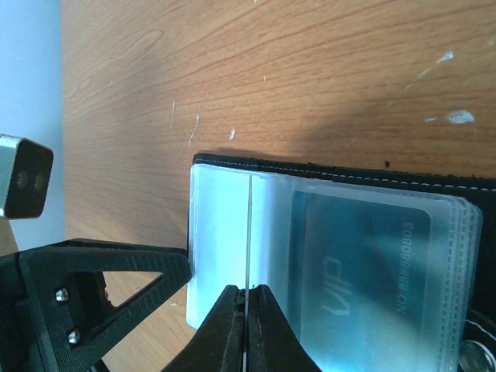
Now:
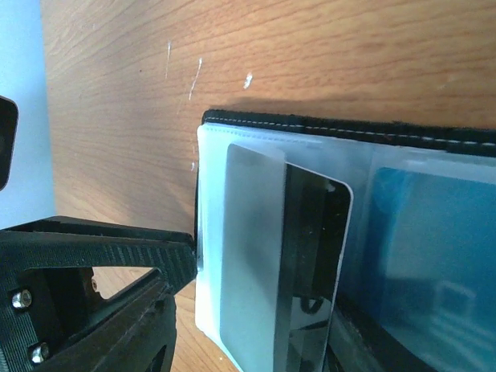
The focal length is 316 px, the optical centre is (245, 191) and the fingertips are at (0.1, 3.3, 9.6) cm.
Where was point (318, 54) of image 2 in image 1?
[277, 119]
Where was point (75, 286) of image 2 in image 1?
[96, 293]
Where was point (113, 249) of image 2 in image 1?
[128, 258]
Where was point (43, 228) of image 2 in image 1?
[74, 247]
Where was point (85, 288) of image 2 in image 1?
[100, 295]
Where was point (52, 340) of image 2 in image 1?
[82, 327]
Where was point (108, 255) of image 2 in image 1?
[124, 262]
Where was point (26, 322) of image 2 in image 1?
[65, 312]
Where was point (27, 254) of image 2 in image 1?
[67, 260]
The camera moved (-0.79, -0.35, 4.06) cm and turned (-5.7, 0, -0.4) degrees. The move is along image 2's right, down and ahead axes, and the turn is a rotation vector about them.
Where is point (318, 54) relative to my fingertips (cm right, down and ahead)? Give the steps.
Same point in image 1: (277, 119)
Lens distortion: small
With the camera's turn undone = (277, 119) rotated by (5.7, 0, 0.4) degrees = (279, 85)
Disparity in x = 279 − 318 = -39 px
Pixels from centre = 279 − 245 = 34 px
Depth = (focal length × move right − pixels from centre × move ahead) / disparity = (316 × (-0.79) − 34 × 4.06) / (-39) = (-249.64 − 138.04) / (-39) = -387.68 / (-39) = 9.9 cm
Right of the camera = (x − centre x) × depth / focal length = (318 − 245) × 9.9 / 316 = 2.3 cm
Down from the camera = (y − centre y) × depth / focal length = (54 − 191) × 9.9 / 316 = -4.3 cm
Offset = (right, down, depth) − fingertips = (2.3, -4.3, 9.9) − (0.1, 3.3, 9.6) = (2.2, -7.6, 0.3) cm
Between the fingers? no
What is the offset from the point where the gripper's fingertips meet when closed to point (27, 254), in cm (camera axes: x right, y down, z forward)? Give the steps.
Same point in image 1: (67, 260)
Lens distortion: small
With the camera's turn undone = (67, 260) rotated by (5.7, 0, 0.4) degrees = (70, 226)
Disparity in x = 70 − 27 = 43 px
Pixels from centre = 70 − 245 = -175 px
Depth = (focal length × move right − pixels from centre × move ahead) / disparity = (316 × (-0.79) − (-175) × 4.06) / 43 = (-249.64 − (-710.5)) / 43 = 460.86 / 43 = 10.7 cm
Right of the camera = (x − centre x) × depth / focal length = (27 − 245) × 10.7 / 316 = -7.4 cm
Down from the camera = (y − centre y) × depth / focal length = (254 − 191) × 10.7 / 316 = 2.1 cm
Offset = (right, down, depth) − fingertips = (-7.4, 2.1, 10.7) − (0.1, 3.3, 9.6) = (-7.5, -1.2, 1.1) cm
Between the fingers? no
